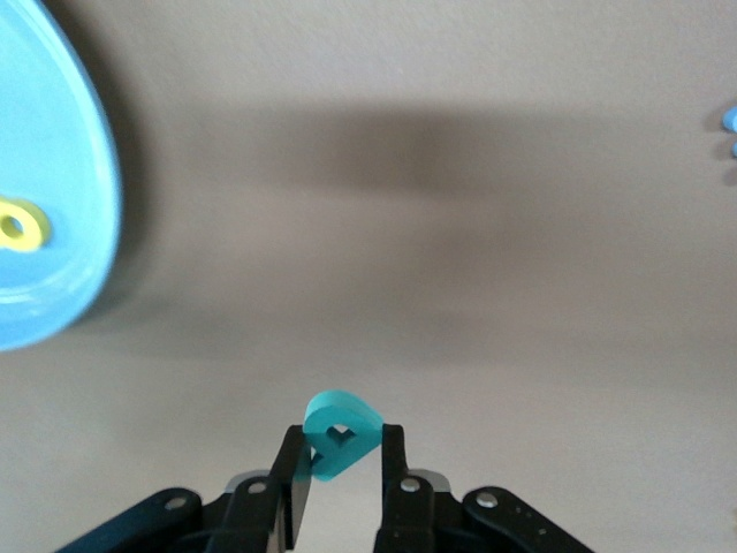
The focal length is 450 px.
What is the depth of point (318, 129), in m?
0.19
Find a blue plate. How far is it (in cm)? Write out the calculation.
Location: (60, 167)
Opposite edges: (61, 32), (61, 330)
Size in the image = 330 - 32 = 298 px
Physical size ≈ 12.6 cm
Depth = focal length × physical size / size in the image = 450 × 12.6 / 298 = 19.0 cm
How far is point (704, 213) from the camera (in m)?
0.20
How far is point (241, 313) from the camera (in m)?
0.23
